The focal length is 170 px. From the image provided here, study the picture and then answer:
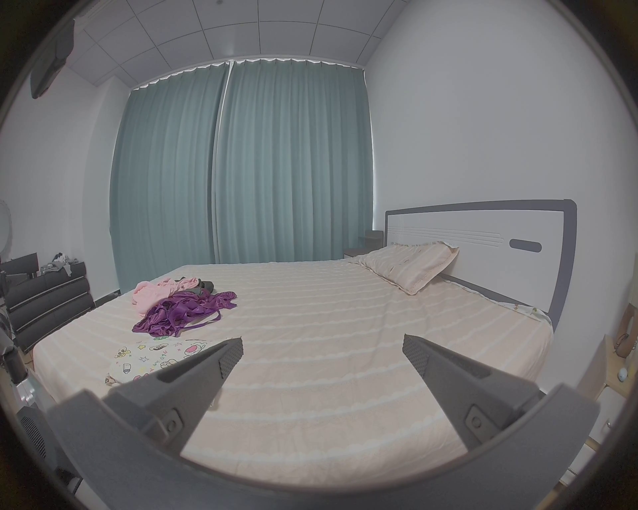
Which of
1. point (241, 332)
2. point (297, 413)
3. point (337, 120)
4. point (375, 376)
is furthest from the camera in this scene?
point (337, 120)

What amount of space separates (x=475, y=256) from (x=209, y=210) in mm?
2169

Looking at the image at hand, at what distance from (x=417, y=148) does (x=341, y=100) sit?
1240mm

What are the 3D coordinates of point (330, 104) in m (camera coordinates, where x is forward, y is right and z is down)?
(1.582, 0.138, -1.742)

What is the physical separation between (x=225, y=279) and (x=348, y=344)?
2.972ft

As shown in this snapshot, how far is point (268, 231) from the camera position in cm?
171.7

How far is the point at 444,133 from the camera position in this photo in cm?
79.3

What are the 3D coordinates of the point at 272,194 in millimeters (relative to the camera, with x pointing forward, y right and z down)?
(1660, -466, -621)

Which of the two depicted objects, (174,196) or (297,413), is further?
(174,196)

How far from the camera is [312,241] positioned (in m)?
1.82

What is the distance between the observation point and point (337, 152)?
1705 mm

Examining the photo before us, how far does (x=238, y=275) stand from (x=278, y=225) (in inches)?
30.45

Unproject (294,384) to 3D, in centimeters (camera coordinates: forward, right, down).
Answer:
(30.4, -5.1, 26.8)

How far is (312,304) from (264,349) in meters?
0.30

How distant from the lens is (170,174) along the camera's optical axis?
4.585 feet

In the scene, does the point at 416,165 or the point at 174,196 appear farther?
the point at 174,196

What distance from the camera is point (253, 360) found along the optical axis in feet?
1.21

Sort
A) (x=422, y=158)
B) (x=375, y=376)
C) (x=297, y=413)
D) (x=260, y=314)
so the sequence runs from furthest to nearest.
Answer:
(x=422, y=158), (x=260, y=314), (x=375, y=376), (x=297, y=413)

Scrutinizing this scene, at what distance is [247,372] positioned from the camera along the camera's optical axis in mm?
328

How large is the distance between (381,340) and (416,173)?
124.6 cm

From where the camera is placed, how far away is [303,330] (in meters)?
0.50

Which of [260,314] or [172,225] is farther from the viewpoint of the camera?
[172,225]

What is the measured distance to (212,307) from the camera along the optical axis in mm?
610
